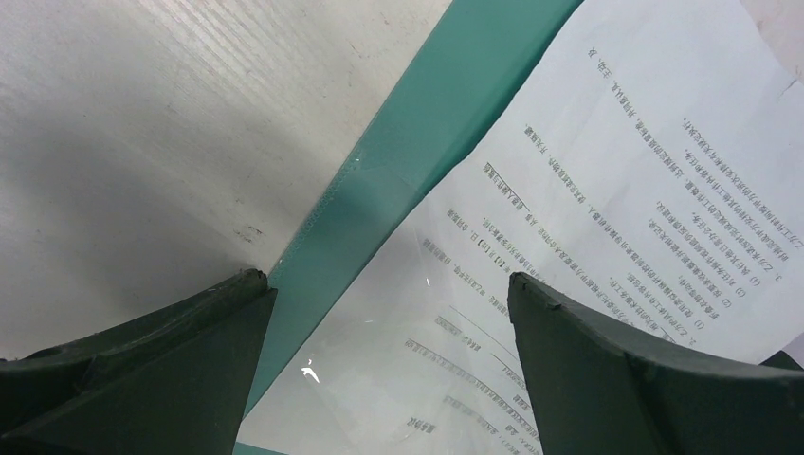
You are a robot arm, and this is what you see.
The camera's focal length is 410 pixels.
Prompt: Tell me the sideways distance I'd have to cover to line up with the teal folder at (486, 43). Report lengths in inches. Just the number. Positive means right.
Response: 1.6

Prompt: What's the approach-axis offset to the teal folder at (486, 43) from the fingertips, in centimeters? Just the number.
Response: 8.4

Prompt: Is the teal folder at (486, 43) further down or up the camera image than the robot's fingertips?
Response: up

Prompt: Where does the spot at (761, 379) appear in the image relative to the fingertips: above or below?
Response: below

